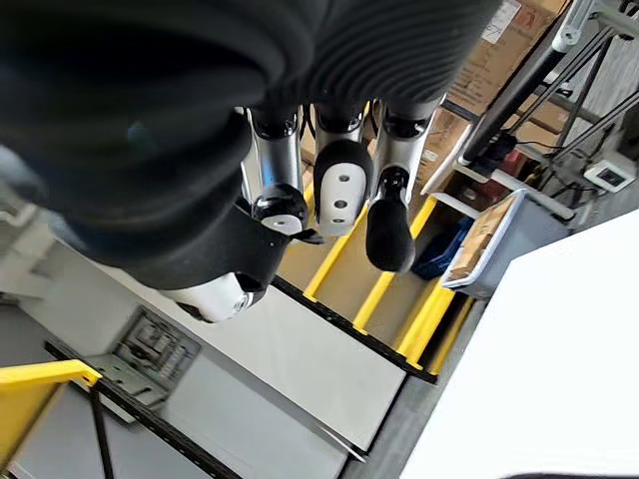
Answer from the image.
Question: Where along the depth axis is pixel x=483, y=109, counting from the camera? Spell it out.
Answer: one hundred thirty-eight centimetres

Question: I'd like the distance from the camera to pixel x=334, y=155. Spell it out.
Answer: ten centimetres

Question: From the camera's point of view, is pixel x=487, y=151 more than 200 centimetres away?
Answer: no

